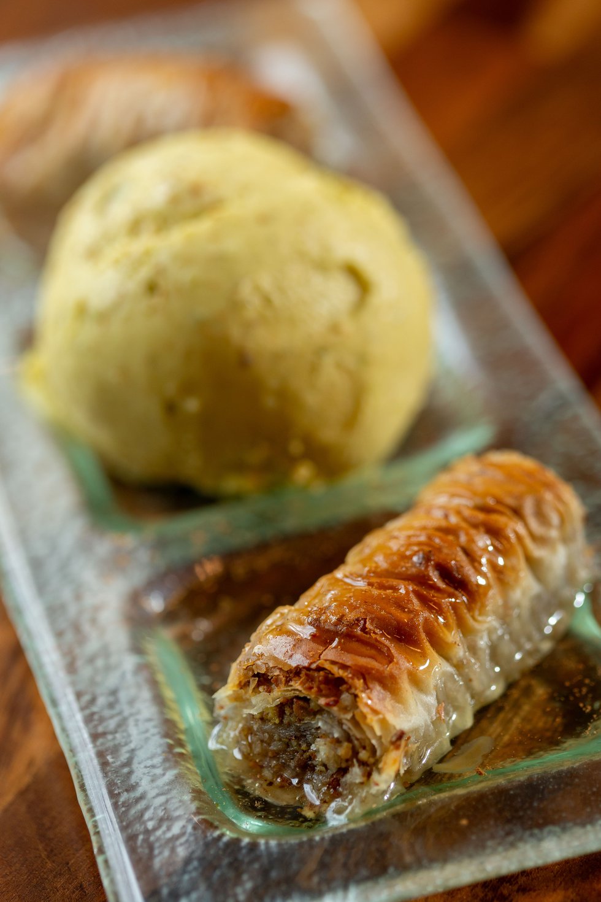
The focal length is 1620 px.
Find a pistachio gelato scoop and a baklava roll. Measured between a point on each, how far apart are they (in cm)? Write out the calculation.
Pistachio gelato scoop: pixel (229, 316), depth ≈ 23.0 cm
Baklava roll: pixel (406, 638), depth ≈ 18.8 cm
Gap in the image plane ≈ 4.7 cm
Depth gap = 23.0 − 18.8 = 4.2 cm
Straight-line distance = √(gap in the image plane² + depth gap²) = √(4.7² + 4.2²) = 6.3 cm
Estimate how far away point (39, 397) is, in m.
0.255
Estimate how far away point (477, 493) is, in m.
0.206
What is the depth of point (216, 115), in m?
0.284
